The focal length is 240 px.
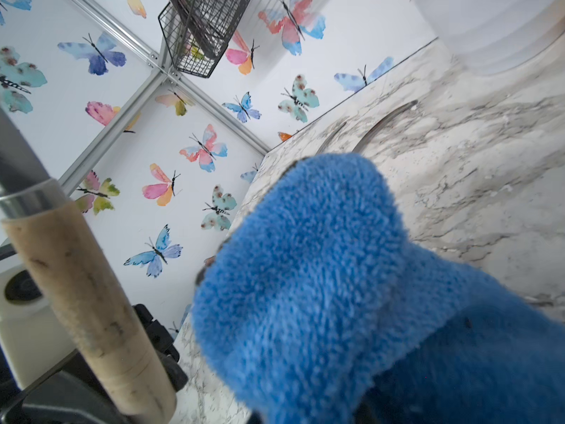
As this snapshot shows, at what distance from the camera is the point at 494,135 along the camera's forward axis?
21.5 cm

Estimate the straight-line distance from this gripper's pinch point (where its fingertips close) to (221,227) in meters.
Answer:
0.758

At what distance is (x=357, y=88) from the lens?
558 mm

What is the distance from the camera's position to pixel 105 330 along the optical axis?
0.102 m

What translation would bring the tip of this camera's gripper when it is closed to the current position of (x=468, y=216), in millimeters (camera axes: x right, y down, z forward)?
(155, -47, 105)

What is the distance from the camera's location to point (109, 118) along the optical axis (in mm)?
702

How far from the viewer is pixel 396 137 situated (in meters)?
0.334

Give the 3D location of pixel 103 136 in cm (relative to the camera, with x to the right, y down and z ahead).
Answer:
(-45.7, -18.2, 65.4)

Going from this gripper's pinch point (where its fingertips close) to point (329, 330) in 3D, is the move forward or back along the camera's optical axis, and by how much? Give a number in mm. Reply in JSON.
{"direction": "back", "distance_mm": 49}

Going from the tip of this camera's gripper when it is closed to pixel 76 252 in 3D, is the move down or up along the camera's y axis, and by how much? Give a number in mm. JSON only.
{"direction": "up", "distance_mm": 37}

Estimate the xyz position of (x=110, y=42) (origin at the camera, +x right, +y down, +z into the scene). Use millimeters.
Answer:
(-483, -447, 713)

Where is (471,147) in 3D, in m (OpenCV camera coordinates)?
(0.197, -0.063, 0.229)

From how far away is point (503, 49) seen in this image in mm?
216

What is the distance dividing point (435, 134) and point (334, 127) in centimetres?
27.0

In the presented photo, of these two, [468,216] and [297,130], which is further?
[297,130]

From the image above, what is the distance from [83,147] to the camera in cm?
67.0

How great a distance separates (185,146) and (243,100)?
232 millimetres

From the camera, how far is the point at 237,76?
690mm

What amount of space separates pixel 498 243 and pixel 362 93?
41.5 cm

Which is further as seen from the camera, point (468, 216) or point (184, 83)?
point (184, 83)

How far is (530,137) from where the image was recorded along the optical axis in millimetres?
187

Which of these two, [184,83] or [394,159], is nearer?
[394,159]

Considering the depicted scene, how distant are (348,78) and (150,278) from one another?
72.5 cm

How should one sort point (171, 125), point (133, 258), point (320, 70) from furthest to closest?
point (171, 125) → point (133, 258) → point (320, 70)

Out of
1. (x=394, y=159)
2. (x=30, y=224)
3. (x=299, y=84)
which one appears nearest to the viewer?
(x=30, y=224)

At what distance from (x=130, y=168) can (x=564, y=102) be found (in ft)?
2.811

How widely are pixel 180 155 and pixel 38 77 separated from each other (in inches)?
13.52
